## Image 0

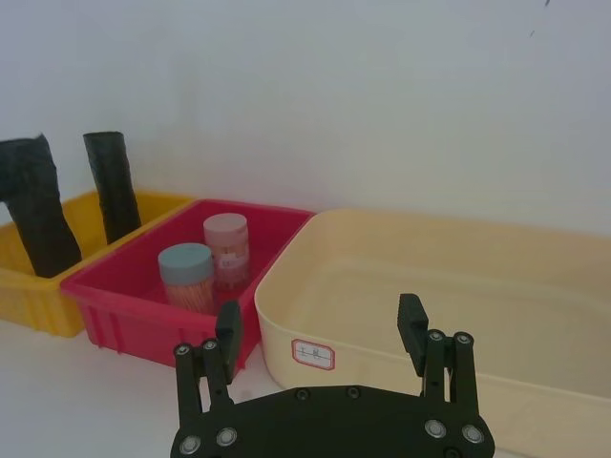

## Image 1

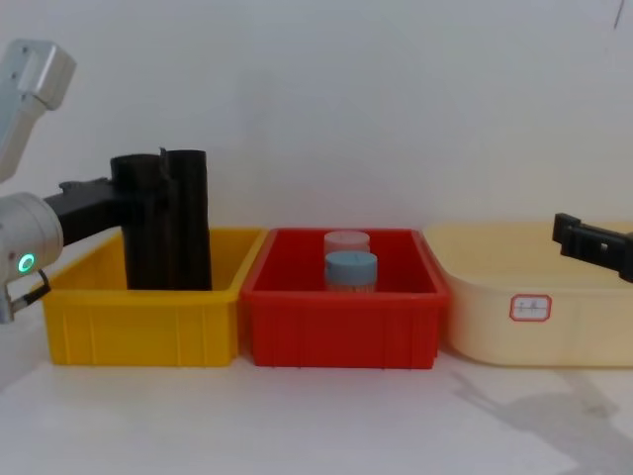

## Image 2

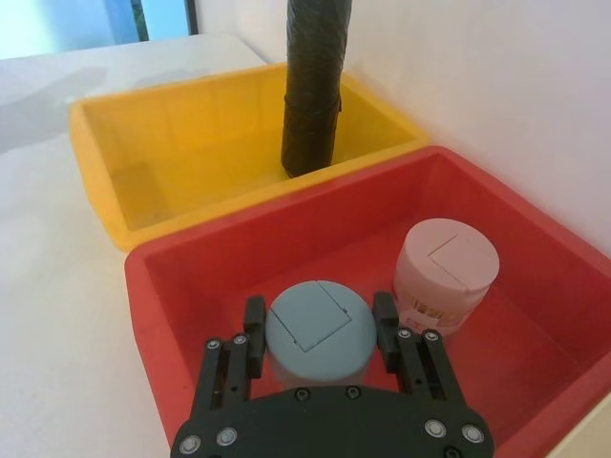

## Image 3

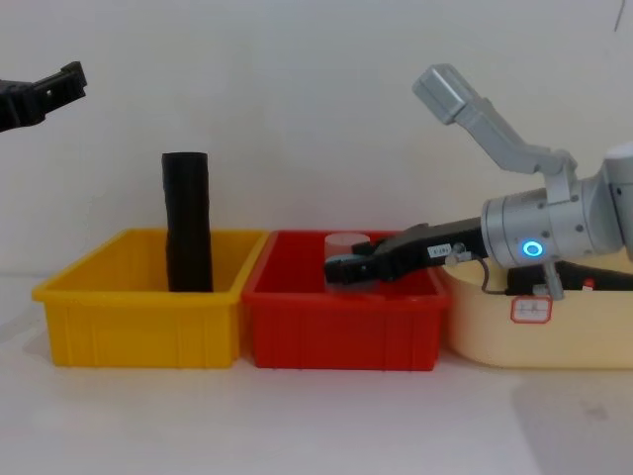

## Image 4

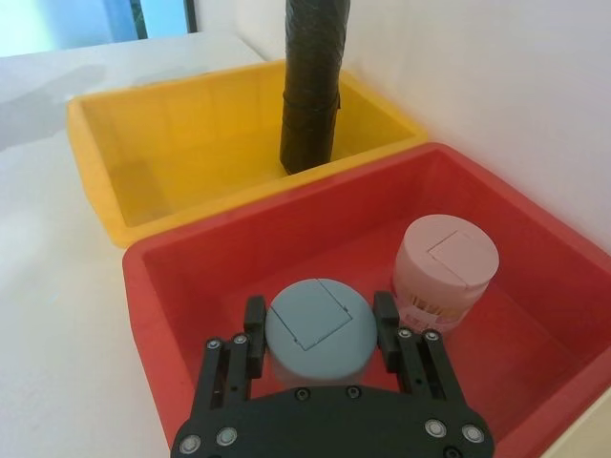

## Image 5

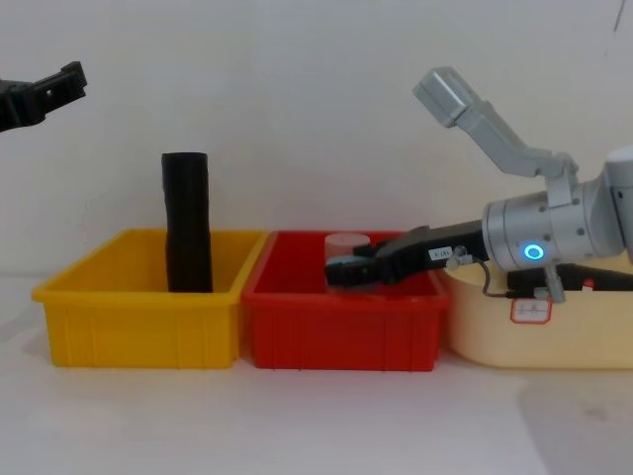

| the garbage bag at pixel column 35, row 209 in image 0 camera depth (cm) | 37.3 |
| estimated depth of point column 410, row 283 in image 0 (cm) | 44.5 |
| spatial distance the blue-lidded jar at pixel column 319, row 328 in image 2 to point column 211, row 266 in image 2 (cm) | 9.3 |
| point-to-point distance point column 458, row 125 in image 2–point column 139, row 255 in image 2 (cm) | 24.8 |
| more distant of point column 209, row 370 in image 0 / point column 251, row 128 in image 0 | point column 251, row 128 in image 0 |
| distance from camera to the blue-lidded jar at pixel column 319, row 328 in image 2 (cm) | 16.0 |
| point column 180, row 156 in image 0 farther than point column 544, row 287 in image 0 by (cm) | 12.4 |
